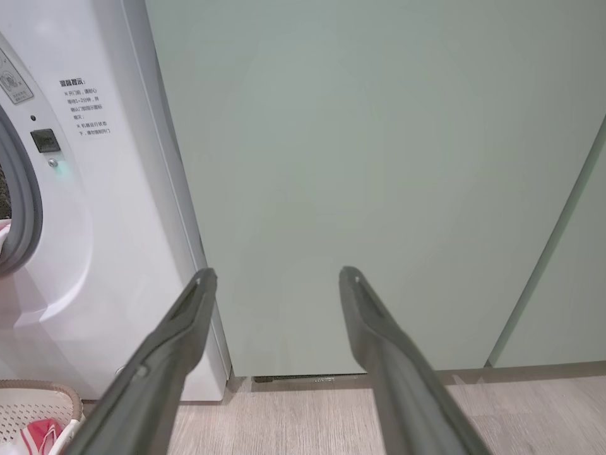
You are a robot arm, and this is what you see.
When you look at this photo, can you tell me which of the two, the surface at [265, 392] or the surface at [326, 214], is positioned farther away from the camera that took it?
the surface at [265, 392]

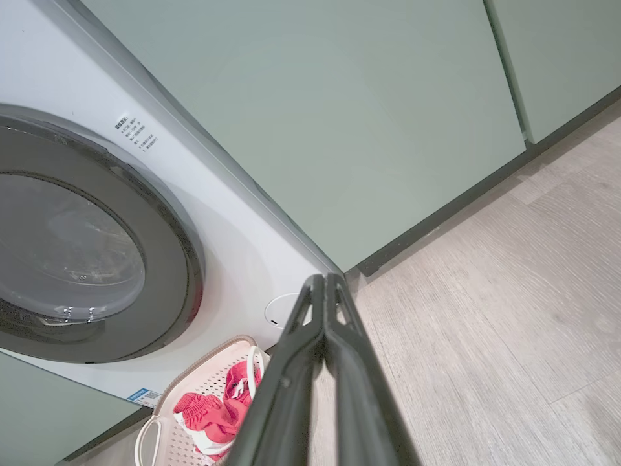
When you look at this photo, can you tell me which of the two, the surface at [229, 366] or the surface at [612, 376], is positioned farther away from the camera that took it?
the surface at [229, 366]

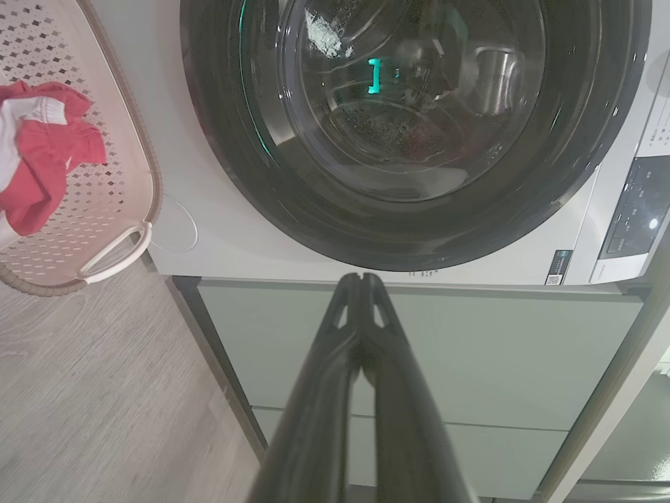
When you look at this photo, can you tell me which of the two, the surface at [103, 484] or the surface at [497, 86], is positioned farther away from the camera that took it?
the surface at [103, 484]

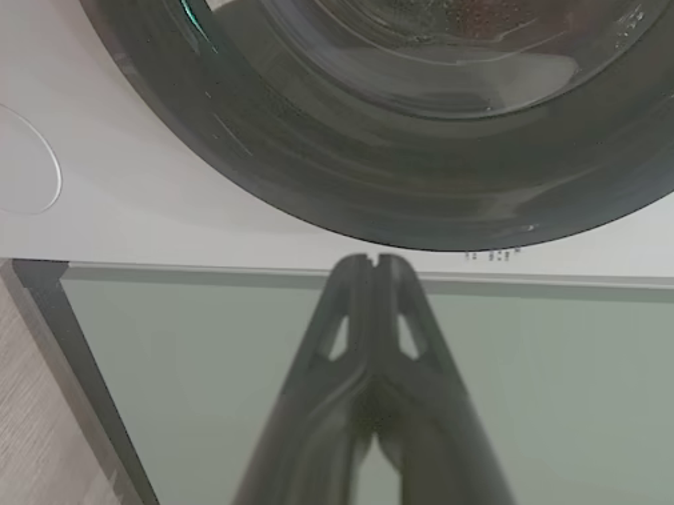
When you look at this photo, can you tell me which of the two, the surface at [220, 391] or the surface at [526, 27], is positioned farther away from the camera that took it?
the surface at [220, 391]

